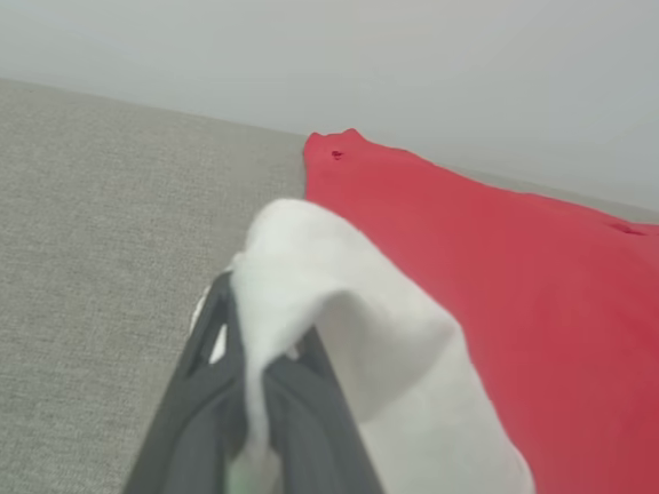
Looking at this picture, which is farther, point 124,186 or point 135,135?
point 135,135

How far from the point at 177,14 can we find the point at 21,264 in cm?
41.9

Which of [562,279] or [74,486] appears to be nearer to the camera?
[74,486]

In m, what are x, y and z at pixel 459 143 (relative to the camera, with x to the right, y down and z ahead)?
(0.159, -0.129, 0.708)

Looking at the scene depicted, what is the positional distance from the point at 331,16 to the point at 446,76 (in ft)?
0.494

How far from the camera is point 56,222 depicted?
0.302m

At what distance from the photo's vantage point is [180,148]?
41.2 centimetres

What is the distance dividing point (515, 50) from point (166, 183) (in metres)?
0.459

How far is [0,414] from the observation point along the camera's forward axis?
209mm

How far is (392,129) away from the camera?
690mm

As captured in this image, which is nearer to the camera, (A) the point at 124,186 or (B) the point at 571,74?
(A) the point at 124,186

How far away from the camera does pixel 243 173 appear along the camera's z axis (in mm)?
401

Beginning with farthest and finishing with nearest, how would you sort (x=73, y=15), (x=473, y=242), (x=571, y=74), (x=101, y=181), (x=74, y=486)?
(x=571, y=74) → (x=73, y=15) → (x=473, y=242) → (x=101, y=181) → (x=74, y=486)

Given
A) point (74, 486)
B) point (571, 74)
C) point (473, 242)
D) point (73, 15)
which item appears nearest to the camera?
point (74, 486)

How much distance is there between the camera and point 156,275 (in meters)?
0.288

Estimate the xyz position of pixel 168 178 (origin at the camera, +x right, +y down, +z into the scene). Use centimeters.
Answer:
(-10.8, -4.6, 36.8)

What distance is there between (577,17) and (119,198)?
0.541 meters

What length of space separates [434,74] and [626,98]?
0.771 ft

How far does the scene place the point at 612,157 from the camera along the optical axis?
733 millimetres

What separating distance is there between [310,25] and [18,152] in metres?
0.366

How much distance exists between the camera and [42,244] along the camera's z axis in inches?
11.24

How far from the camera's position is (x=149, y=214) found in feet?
1.074

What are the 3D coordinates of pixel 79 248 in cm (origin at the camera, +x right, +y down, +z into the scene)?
(-13.4, 0.1, 28.9)
